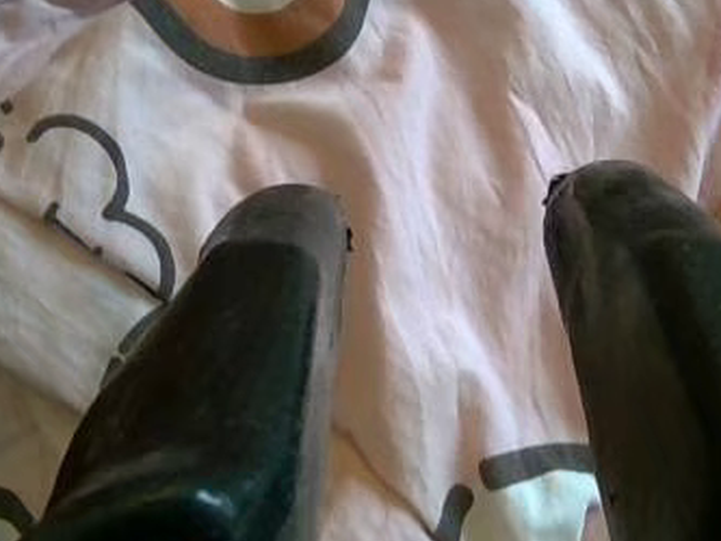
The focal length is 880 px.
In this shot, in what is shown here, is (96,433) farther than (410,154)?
No

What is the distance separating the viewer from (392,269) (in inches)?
11.83

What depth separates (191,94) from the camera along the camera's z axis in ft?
0.993

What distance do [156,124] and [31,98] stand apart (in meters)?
0.042

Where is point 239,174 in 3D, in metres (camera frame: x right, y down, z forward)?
(-0.042, -0.034, 0.303)

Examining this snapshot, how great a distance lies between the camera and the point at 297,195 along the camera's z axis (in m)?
0.091

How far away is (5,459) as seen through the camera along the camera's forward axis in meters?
0.323

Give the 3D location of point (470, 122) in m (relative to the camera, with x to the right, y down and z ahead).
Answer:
(0.041, -0.055, 0.320)

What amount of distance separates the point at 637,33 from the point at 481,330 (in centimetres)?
13.7

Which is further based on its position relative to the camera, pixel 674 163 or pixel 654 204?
pixel 674 163

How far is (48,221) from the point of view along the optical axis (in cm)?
28.6

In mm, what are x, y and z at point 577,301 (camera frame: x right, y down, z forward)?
(24, 3, 93)

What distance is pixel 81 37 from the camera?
302mm

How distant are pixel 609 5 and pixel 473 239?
11.4 centimetres

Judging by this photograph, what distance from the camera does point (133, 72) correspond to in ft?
0.978

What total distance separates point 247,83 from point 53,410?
131 mm

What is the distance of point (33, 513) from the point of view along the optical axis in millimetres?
329

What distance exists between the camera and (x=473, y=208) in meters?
0.316

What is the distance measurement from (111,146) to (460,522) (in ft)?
0.560

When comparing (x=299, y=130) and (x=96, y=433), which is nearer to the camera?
(x=96, y=433)

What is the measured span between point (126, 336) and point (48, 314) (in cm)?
2.5
